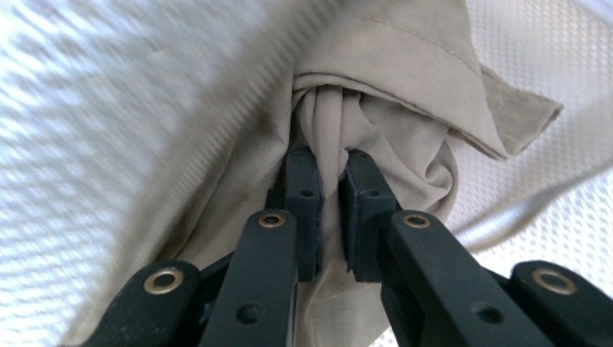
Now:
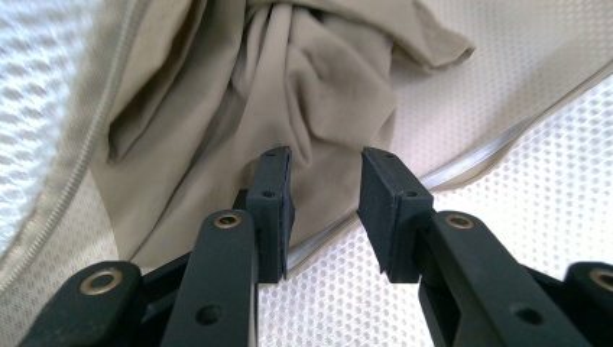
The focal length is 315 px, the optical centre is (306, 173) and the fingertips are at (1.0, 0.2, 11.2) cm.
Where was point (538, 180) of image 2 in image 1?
[567, 250]
